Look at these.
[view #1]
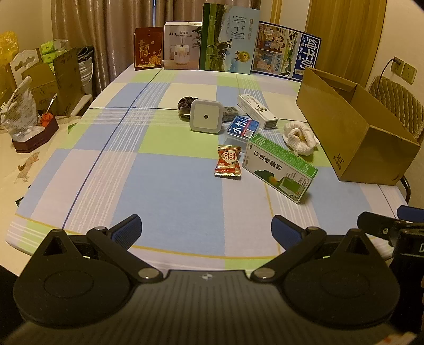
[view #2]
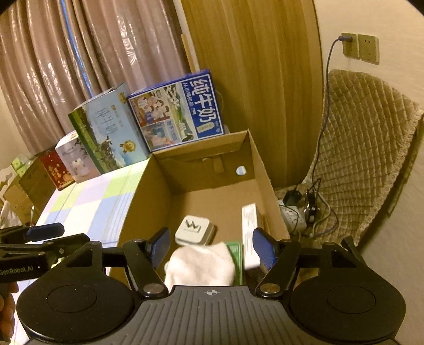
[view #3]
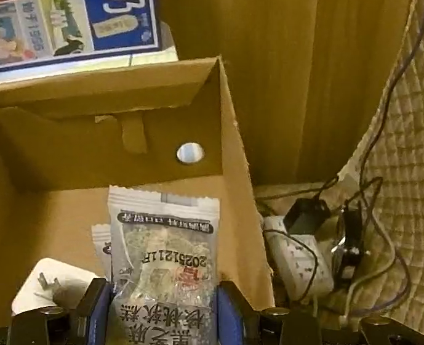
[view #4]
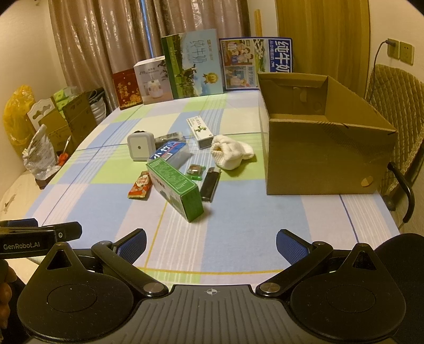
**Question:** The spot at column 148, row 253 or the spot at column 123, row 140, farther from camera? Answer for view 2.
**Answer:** The spot at column 123, row 140

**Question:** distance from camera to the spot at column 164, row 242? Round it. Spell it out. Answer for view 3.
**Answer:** Fourteen centimetres

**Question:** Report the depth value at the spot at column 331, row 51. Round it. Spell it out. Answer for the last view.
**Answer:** Sixty-three centimetres

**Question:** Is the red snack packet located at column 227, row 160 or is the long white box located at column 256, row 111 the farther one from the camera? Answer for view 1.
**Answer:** The long white box

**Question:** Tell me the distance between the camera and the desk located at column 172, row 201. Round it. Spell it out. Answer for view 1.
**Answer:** Twenty-seven centimetres

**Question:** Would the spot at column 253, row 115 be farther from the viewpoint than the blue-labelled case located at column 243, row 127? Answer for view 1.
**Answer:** Yes

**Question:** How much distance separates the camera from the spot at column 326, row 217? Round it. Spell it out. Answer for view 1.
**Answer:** Twenty-six centimetres

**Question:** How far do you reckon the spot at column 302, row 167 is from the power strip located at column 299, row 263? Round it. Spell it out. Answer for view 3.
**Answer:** Thirty-six centimetres

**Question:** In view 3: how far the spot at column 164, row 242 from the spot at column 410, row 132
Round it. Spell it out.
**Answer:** Sixty-eight centimetres

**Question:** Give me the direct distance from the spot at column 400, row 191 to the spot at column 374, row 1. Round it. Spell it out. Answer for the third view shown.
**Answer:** Thirty-four centimetres

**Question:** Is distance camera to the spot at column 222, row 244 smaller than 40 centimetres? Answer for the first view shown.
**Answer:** Yes

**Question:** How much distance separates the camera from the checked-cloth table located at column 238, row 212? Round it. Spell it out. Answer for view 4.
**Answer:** Thirty centimetres

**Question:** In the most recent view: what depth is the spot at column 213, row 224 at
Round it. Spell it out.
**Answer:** Twenty-eight centimetres

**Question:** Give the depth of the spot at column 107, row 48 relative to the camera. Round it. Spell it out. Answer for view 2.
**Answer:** One hundred seven centimetres

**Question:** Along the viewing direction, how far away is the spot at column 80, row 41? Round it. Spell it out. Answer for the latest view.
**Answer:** One hundred nineteen centimetres

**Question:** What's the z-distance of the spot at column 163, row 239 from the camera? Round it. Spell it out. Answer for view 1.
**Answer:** Twenty-three centimetres

